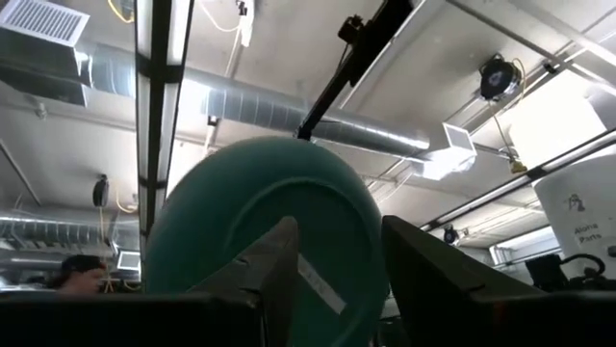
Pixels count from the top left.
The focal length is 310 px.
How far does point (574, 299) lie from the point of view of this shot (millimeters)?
37mm.
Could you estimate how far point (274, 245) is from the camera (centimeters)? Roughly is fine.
8cm.
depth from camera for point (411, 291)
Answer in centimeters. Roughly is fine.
8cm.
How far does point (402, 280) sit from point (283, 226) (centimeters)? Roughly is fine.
4cm.
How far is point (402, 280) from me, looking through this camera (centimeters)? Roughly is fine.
9cm.
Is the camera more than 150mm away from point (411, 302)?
No.
